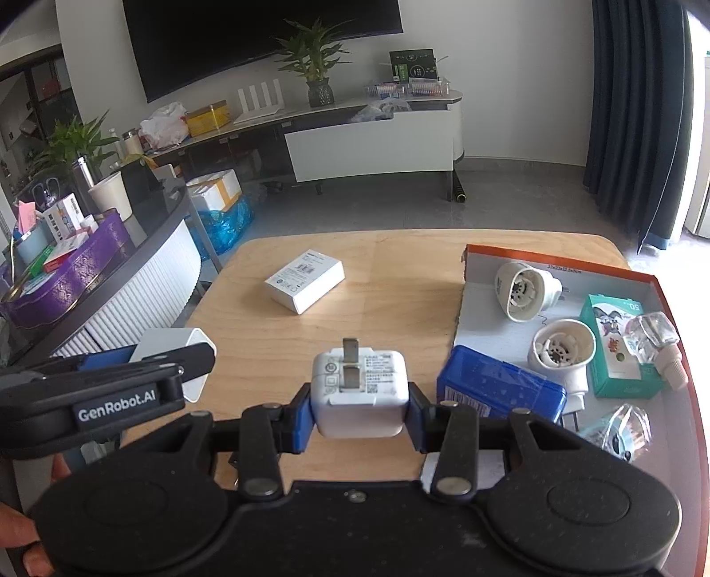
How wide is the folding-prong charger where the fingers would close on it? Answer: 3.5 centimetres
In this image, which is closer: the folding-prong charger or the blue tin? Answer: The folding-prong charger
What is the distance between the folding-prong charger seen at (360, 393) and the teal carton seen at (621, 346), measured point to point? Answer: 25.0 centimetres
